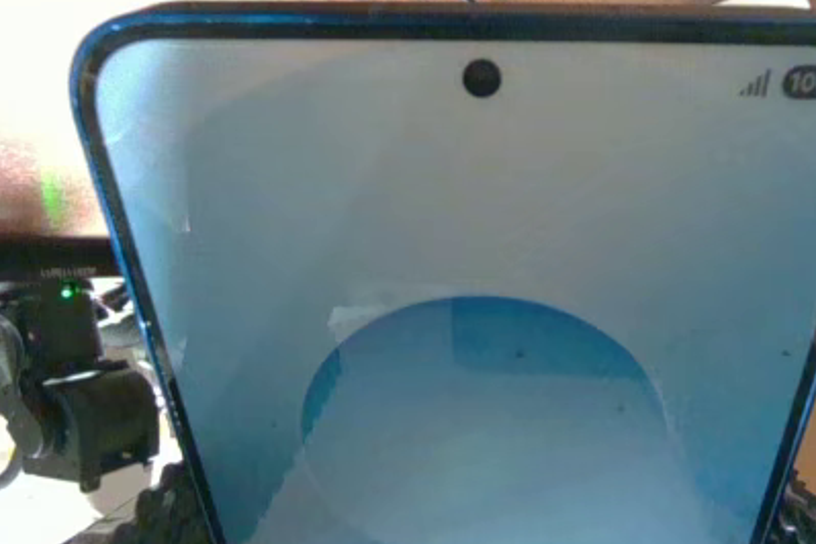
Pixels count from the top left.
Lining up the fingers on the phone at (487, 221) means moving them 0.0 inches to the left and 1.9 inches up.
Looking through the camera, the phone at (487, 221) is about 2.6 inches away.
